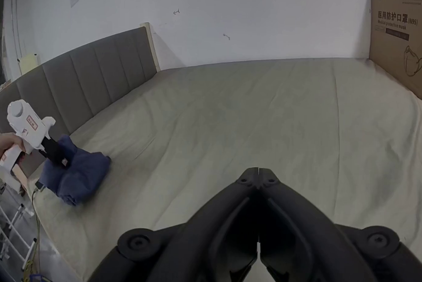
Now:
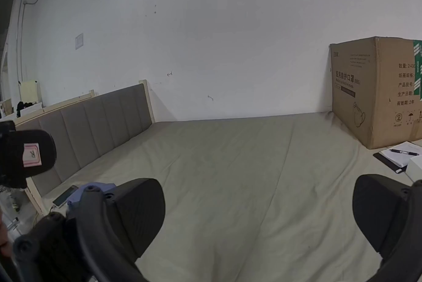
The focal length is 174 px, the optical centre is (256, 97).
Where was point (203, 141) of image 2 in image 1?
[221, 86]
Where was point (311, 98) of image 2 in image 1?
[347, 42]
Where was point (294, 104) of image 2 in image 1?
[328, 46]
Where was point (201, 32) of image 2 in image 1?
out of view
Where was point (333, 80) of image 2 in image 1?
[374, 23]
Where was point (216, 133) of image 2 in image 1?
[236, 76]
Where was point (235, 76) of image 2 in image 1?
[258, 9]
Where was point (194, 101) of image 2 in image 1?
[207, 41]
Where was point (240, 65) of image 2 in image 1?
out of view
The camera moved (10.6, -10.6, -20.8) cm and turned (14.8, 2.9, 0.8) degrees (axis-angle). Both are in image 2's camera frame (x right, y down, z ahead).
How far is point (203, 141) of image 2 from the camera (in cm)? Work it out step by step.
Same point in image 1: (221, 86)
Lens distortion: small
Corrected for the turn = (221, 86) rotated by (-14.8, -2.9, -0.8) degrees = (211, 132)
Shift in y = 132 − 141 = -9 px, too small to triangulate
Depth ≈ 93.0 cm
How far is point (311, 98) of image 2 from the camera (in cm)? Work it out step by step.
Same point in image 1: (347, 42)
Lens distortion: too large to triangulate
Depth ≈ 125.3 cm
